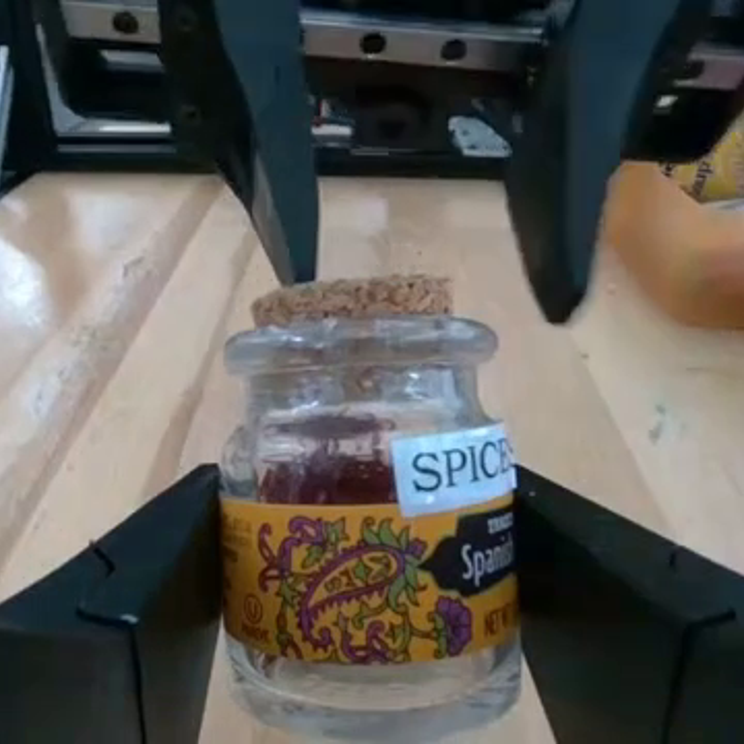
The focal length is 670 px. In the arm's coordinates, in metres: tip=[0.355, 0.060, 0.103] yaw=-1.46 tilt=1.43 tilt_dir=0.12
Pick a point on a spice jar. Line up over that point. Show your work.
Spice jar: at (366, 525)
Where the gripper would land: (357, 488)
Gap right in the image ≈ -0.001 m
Gap up in the image ≈ -0.026 m
Image right, in the arm's axes = (cos(yaw), sin(yaw)) = (cos(-1.46), sin(-1.46)) = (0.111, -0.994)
Image up, in the arm's axes = (-sin(yaw), cos(yaw)) = (0.994, 0.111)
Move = gap right · image right + gap up · image up = -0.001 · (0.111, -0.994) + (-0.026) · (0.994, 0.111) = (-0.026, -0.002) m
Target = tip + move = (0.355, 0.060) + (-0.026, -0.002) = (0.329, 0.058) m
Length of the move = √((-0.026)² + (-0.002)²) = 0.026 m
Already lined up (within 0.02 m)? 0.026 ≥ 0.02, so no
